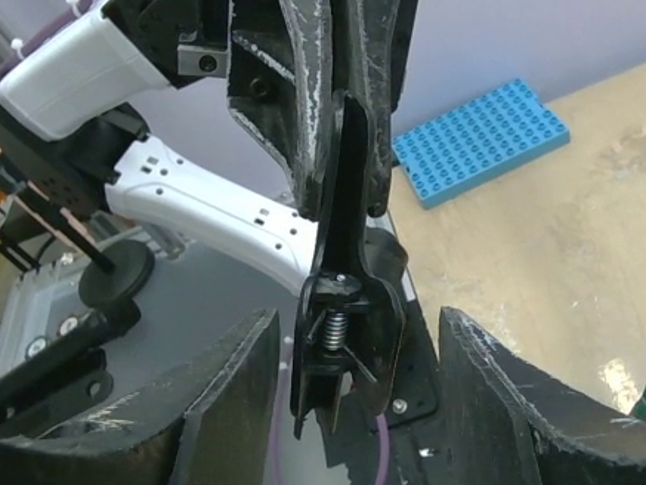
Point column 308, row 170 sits 5.2 inches from the camera.
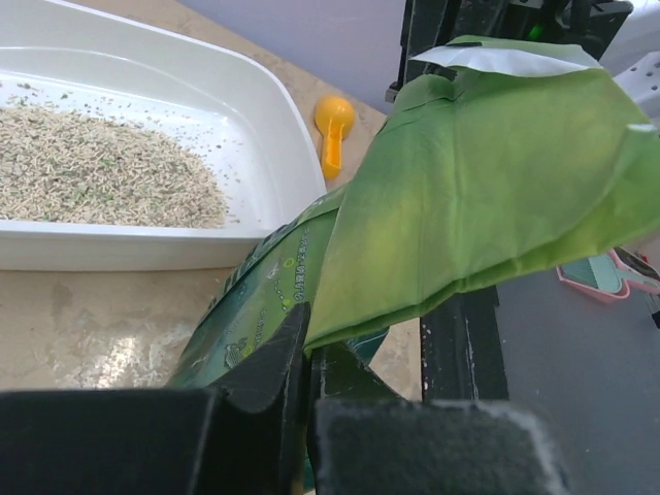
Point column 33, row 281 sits 11.7 inches from the camera.
